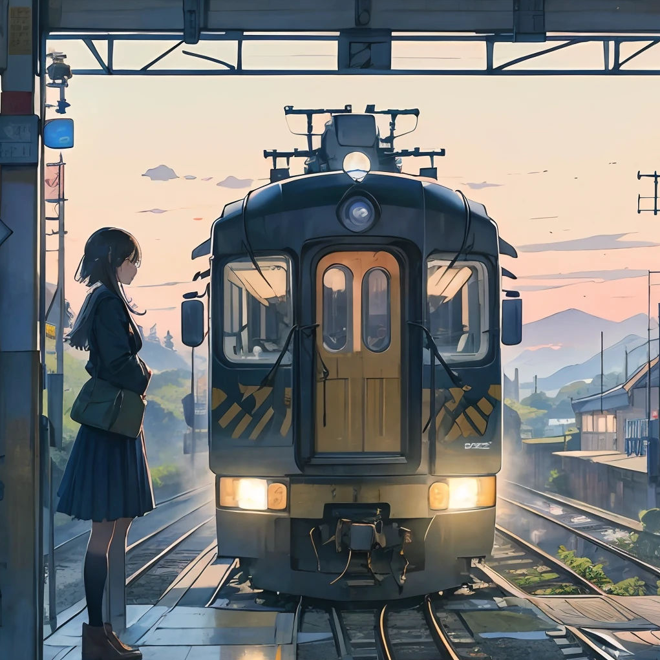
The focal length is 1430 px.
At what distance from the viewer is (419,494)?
11.5 meters

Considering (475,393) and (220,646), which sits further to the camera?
(475,393)

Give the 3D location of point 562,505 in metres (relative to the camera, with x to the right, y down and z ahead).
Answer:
(6.80, 5.12, 42.66)

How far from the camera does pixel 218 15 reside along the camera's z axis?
836cm

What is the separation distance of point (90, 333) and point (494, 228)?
484 centimetres

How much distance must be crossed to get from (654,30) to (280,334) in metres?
4.36

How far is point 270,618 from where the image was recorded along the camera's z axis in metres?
11.3

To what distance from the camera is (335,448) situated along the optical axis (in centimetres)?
1166

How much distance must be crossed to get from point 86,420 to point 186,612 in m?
3.48

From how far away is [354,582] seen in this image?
11685 mm

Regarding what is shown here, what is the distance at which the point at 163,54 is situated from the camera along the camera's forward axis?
9.18 m

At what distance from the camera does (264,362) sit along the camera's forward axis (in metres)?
11.7

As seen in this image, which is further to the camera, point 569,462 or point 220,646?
point 569,462

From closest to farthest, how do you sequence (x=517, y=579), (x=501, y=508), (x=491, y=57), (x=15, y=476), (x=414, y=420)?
(x=15, y=476), (x=491, y=57), (x=414, y=420), (x=517, y=579), (x=501, y=508)

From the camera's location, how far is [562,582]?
16492mm

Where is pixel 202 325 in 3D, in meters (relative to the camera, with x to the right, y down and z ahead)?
(-1.07, -0.04, 12.01)

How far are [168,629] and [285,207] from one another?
11.5 ft

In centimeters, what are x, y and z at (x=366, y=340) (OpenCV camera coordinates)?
(29, 8, 1175)

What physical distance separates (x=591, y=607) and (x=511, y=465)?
198 feet

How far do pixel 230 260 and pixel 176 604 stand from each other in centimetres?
291

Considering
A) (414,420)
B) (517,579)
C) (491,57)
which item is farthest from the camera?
(517,579)

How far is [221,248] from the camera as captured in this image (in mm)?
12138

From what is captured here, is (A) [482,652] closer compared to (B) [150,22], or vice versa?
(B) [150,22]
